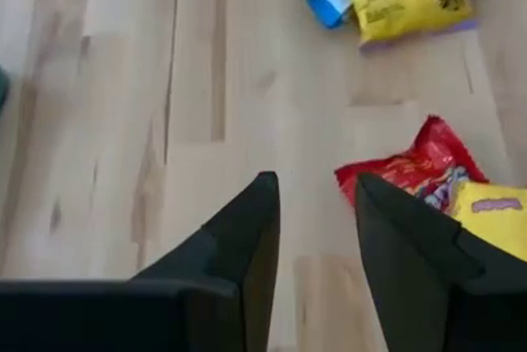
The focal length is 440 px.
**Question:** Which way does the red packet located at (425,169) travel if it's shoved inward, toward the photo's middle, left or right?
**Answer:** left

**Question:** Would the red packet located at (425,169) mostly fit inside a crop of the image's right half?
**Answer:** yes

